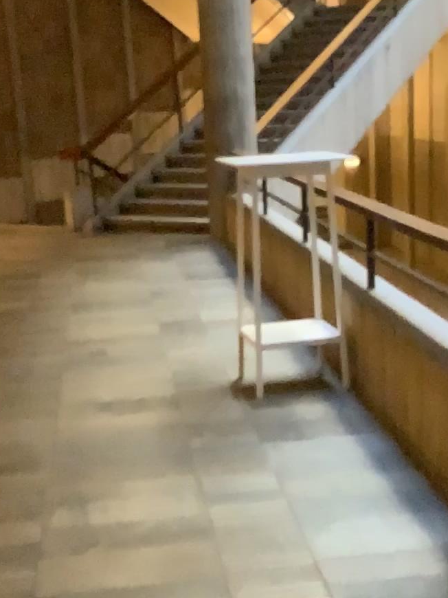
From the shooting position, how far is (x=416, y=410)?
4.28 metres

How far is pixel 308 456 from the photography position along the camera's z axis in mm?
4647

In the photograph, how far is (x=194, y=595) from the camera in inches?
134

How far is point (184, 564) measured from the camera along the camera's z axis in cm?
363

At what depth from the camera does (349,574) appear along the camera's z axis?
11.4 ft
